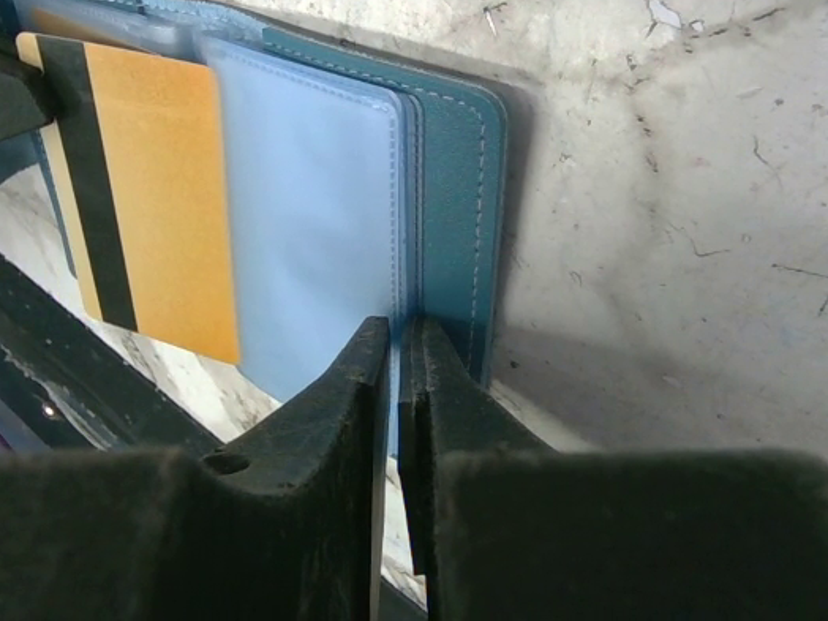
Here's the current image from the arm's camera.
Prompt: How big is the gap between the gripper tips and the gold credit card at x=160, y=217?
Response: Approx. 2.9 inches

